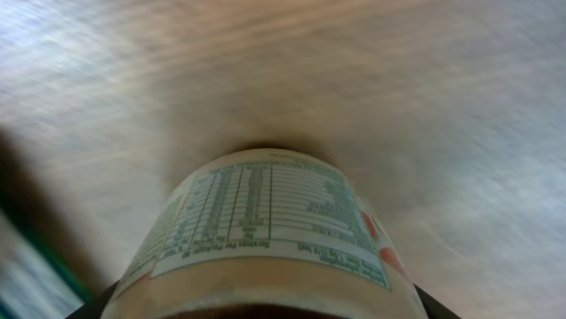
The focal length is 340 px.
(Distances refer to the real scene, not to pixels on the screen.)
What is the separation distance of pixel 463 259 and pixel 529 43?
0.071 metres

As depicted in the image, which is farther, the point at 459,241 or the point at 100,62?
the point at 459,241

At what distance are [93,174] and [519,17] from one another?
124 millimetres

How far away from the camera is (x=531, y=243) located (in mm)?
119

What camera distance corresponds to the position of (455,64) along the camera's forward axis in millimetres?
92

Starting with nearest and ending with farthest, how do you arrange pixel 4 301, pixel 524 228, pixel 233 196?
1. pixel 233 196
2. pixel 4 301
3. pixel 524 228

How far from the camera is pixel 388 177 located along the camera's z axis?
4.18 inches

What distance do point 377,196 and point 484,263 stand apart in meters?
0.050

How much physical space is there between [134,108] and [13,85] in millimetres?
34

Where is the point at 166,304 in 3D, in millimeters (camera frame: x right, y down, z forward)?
(-19, 24, 54)

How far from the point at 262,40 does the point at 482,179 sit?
3.06 inches

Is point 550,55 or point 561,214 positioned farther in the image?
point 561,214

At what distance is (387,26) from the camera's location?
8.7cm

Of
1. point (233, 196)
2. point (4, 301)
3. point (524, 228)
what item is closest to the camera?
point (233, 196)

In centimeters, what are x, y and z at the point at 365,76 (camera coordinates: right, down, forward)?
(2.2, -2.2, 9.2)

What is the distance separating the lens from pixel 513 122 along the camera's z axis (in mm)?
99

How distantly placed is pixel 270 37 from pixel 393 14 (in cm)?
3.0

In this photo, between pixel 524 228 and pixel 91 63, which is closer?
pixel 91 63

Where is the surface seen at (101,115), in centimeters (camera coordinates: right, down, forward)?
(-5.2, -1.3, 9.5)

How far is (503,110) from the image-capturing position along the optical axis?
3.84 inches

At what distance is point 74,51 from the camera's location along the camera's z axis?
0.087m

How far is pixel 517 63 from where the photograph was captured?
0.301 ft

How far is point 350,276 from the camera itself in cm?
6.1
